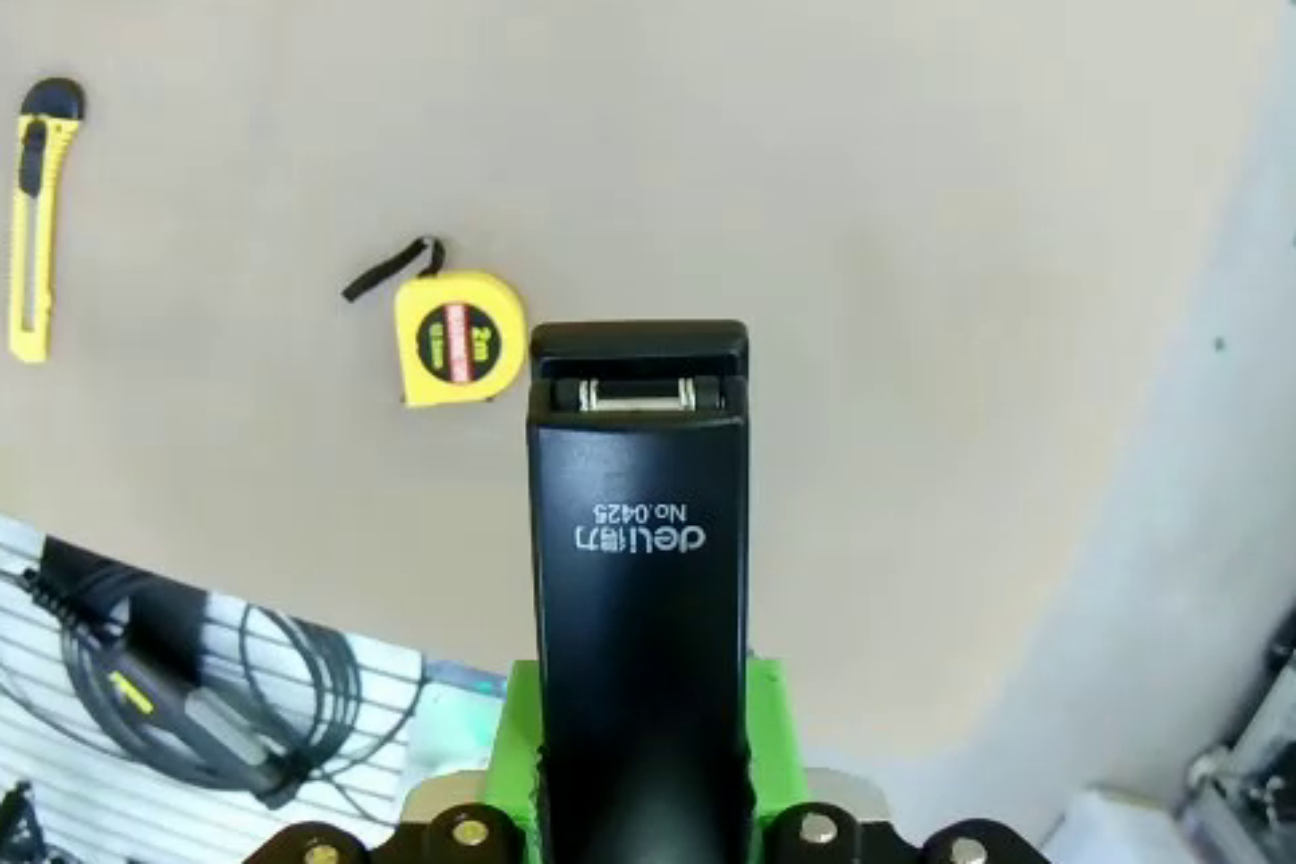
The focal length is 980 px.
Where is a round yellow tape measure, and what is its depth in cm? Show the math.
Location: (460, 320)
Edges: (404, 250), (490, 399)
Apparent size = √((490 - 404)² + (399 - 250)²) = 172 px
True size ≈ 8.4 cm
Distance from the camera = focal length × true size / apparent size = 980 × 8.4 / 172 = 47.9 cm
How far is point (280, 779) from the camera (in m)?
0.942
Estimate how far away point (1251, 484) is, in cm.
133.0
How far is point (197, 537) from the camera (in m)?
0.521
